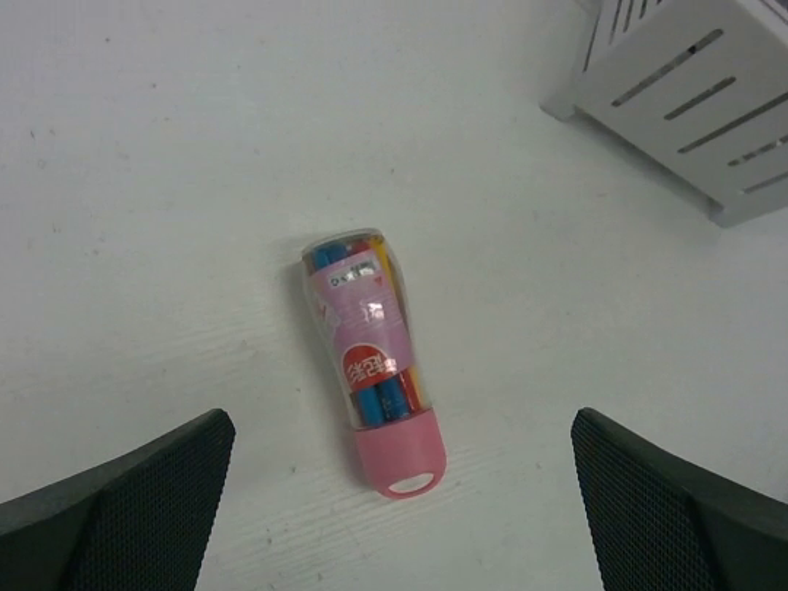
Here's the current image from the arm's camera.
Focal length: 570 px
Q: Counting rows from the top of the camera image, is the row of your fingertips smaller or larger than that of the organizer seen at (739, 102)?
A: larger
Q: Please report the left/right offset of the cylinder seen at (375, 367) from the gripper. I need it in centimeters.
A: left: 1.5 cm
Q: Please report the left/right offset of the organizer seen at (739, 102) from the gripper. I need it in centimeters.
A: right: 19.5 cm
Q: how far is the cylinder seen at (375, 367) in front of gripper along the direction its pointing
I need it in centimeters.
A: about 9.6 cm
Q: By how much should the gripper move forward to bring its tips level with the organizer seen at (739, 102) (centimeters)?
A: about 25.1 cm
